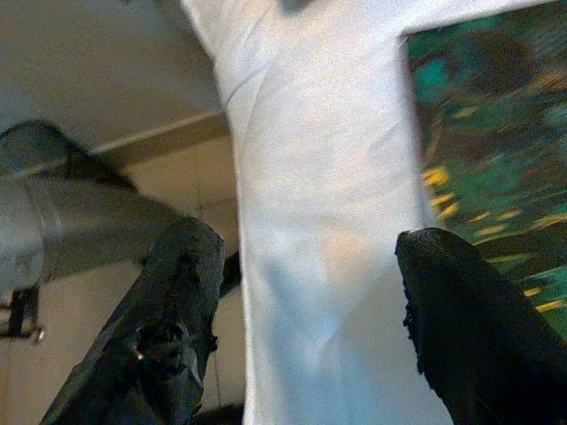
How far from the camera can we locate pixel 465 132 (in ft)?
0.451

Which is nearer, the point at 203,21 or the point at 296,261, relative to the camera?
the point at 296,261

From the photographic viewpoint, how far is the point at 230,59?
0.731ft

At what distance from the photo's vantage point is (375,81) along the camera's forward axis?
0.163 meters

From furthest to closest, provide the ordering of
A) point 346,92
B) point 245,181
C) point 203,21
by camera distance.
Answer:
point 203,21, point 245,181, point 346,92

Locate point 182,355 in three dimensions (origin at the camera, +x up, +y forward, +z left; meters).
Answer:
(-0.026, 0.066, 0.018)

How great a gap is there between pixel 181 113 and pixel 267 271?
0.749m

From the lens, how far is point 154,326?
0.062 metres

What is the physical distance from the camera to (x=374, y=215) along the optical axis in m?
0.150

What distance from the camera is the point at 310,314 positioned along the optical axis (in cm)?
16.1

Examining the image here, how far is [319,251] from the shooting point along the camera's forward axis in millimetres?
163

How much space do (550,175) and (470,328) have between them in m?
0.086

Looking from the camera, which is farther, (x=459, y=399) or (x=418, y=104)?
(x=418, y=104)

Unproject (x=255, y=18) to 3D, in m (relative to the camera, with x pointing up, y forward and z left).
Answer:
(0.112, 0.208, 0.015)

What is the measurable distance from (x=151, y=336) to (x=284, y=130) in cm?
14.3

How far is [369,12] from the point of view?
0.172 meters

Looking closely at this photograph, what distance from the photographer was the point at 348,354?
0.473 feet

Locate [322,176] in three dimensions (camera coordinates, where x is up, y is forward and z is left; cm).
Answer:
(1.6, 16.9, -1.9)

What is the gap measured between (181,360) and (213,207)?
0.817 m

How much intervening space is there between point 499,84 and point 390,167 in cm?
5.1

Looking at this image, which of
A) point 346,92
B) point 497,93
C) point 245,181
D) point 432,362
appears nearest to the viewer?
point 432,362

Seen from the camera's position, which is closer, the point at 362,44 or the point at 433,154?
the point at 433,154

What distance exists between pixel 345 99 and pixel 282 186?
5.2 centimetres
